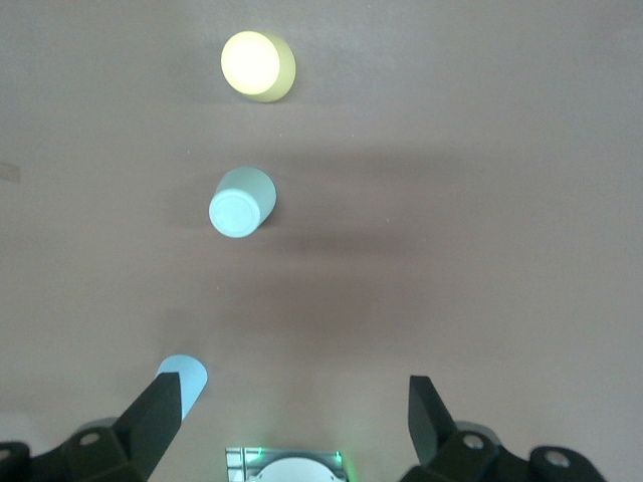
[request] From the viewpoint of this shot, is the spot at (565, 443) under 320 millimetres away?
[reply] No
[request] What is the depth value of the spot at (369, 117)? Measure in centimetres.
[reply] The depth of the spot at (369, 117) is 46.5 centimetres.
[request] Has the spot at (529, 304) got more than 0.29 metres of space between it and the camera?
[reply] Yes
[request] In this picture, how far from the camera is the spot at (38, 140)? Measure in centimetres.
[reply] Seen from the camera, the spot at (38, 140) lies at a depth of 47.7 centimetres.
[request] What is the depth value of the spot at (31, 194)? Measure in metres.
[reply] The distance between the lens and the spot at (31, 194) is 0.503 metres.
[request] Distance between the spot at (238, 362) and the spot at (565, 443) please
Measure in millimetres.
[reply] The vector from the spot at (238, 362) to the spot at (565, 443) has a length of 568 millimetres.
